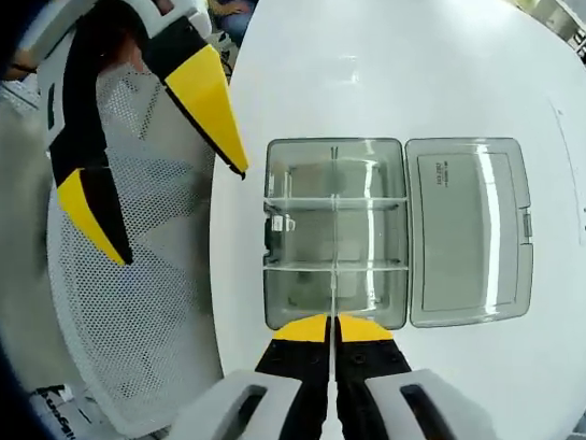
Estimate how far the point at (202, 203) lies from the point at (217, 369) in the physical scene. Report lengths in cm. Spell it out. Answer: twenty-one centimetres
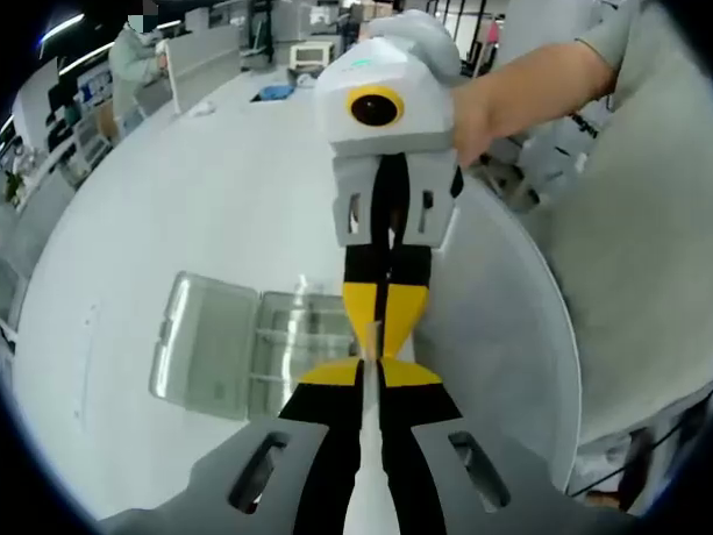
Estimate how far the point at (304, 78) lies from the point at (283, 183) in the physical scene. Report lengths in cm. Spell it out. Answer: seventy-six centimetres
